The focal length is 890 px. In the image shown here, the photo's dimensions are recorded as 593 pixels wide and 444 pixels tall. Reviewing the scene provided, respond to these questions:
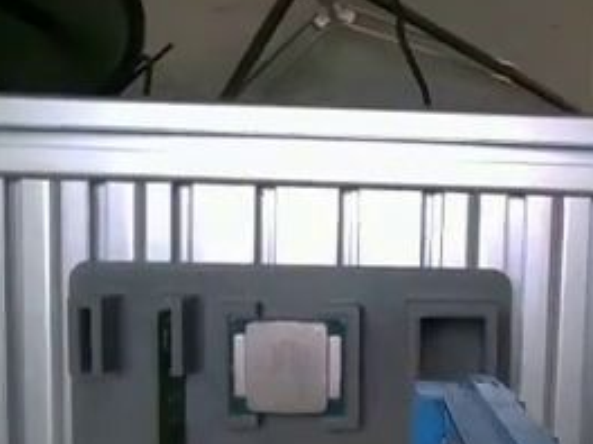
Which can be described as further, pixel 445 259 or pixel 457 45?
pixel 457 45

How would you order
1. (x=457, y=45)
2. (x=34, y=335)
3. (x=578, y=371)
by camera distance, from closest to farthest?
(x=578, y=371) < (x=34, y=335) < (x=457, y=45)

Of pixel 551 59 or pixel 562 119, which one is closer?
pixel 562 119

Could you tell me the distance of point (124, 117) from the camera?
445 millimetres

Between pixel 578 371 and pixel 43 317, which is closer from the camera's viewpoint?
pixel 578 371

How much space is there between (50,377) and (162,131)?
0.13 meters

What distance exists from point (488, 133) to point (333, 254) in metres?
0.09

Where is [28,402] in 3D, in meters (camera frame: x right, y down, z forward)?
(-0.126, 0.087, 0.444)

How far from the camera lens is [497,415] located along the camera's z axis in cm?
19.0

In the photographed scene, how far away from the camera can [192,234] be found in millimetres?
440

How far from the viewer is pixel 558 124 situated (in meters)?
0.42

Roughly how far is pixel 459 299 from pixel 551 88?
91.1 centimetres

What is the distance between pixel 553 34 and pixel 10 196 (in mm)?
974

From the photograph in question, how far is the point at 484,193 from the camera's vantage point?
0.42 metres

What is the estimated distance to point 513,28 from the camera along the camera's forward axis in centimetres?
126.2

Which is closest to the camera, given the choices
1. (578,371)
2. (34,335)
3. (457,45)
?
(578,371)

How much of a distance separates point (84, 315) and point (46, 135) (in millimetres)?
91

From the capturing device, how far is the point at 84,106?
447 millimetres

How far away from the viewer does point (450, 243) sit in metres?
0.42

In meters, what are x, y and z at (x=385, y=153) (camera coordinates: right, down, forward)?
(0.043, -0.032, 0.429)

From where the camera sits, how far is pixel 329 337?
411mm

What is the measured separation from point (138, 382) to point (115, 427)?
2.5 centimetres

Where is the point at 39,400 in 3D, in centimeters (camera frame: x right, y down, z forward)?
(-12.1, 8.6, 44.3)
